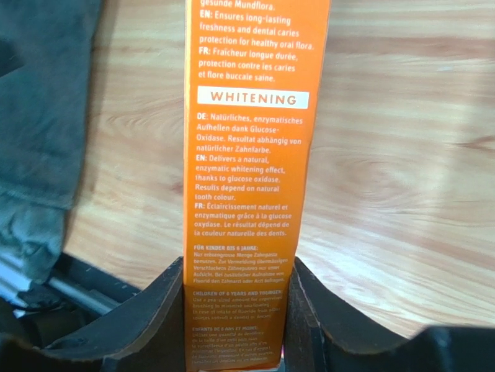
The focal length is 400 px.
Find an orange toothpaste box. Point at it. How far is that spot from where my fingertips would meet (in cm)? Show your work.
Where the fingertips would meet: pixel (233, 268), depth ≈ 14.9 cm
Orange toothpaste box: pixel (255, 44), depth ≈ 9.1 cm
Forward = object depth - fingertip depth = 9.1 - 14.9 = -5.8 cm
Right of the fingertips ≈ 0.5 cm
Down from the fingertips ≈ -5.8 cm
Distance = √(forward² + right² + down²) = √((-5.8)² + 0.5² + (-5.8)²) = 8.2 cm
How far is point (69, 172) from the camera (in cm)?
45.5
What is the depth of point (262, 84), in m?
0.094
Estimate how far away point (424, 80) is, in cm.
29.0
